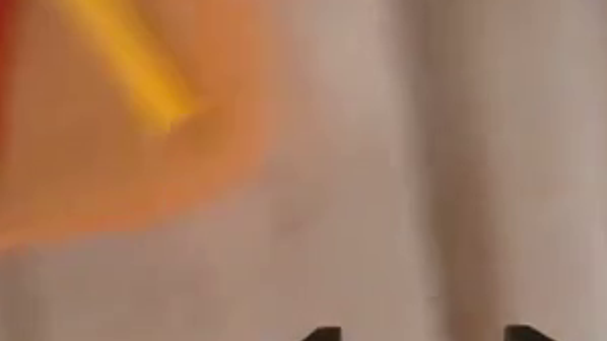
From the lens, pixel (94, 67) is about 0.155 m away.
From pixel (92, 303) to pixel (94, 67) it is 0.053 m.
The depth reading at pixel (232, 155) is 0.152 m.
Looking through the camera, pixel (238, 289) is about 0.150 m away.
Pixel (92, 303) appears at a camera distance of 0.153 m.
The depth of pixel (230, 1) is 0.153 m.
